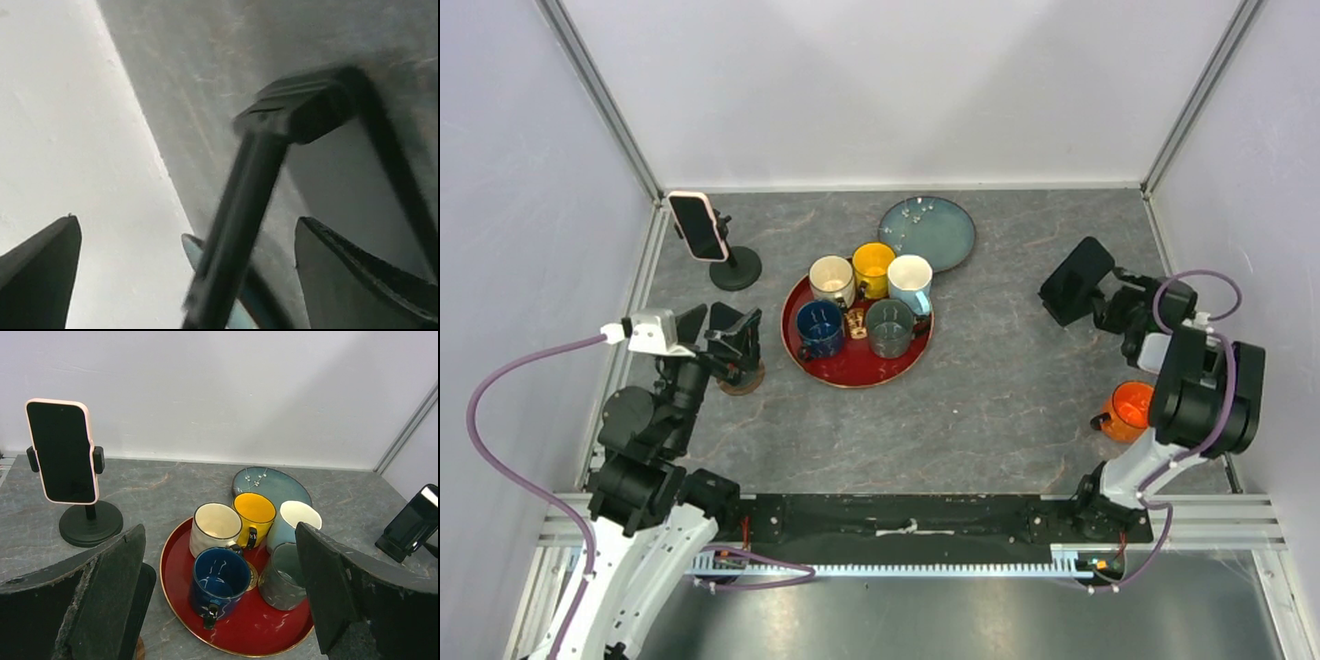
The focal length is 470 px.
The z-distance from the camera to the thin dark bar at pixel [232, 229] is 16.0 centimeters.
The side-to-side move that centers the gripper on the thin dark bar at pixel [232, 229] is 1.5 centimeters right.
